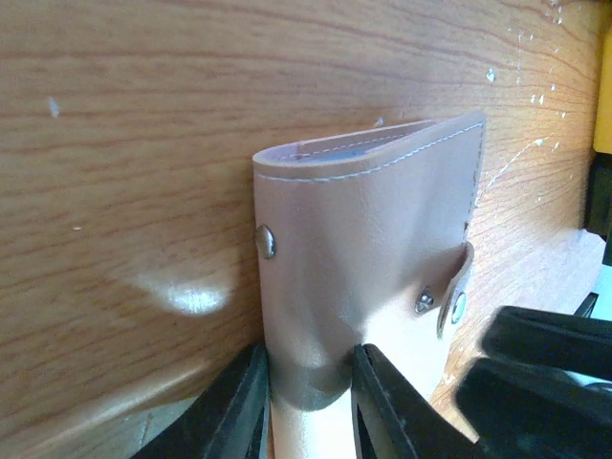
From the hand's current position, the folded card holder at (368, 239) is to the right.
The distance between the lens and the folded card holder at (368, 239) is 7.9 cm.
